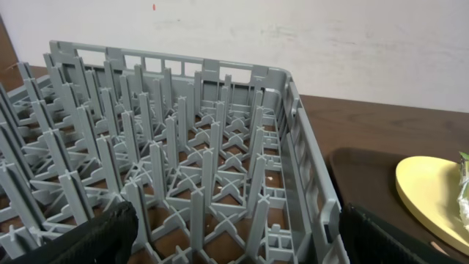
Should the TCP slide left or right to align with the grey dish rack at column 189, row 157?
Left, that's it.
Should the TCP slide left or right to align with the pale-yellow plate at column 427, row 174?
Right, that's it.
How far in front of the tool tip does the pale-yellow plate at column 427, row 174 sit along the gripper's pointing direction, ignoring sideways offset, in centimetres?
23.4 centimetres ahead.
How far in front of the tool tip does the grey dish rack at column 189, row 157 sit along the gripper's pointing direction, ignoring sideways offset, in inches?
8.5 inches ahead.
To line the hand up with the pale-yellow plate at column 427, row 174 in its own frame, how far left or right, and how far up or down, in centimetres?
Go 30.2 centimetres to the right and 15.1 centimetres down.
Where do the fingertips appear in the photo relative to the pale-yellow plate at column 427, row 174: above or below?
In the photo, the fingertips are below the pale-yellow plate at column 427, row 174.
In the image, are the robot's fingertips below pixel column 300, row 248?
No.
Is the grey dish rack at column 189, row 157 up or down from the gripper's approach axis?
In the tool frame, pointing straight at the grey dish rack at column 189, row 157 requires the gripper to move down.
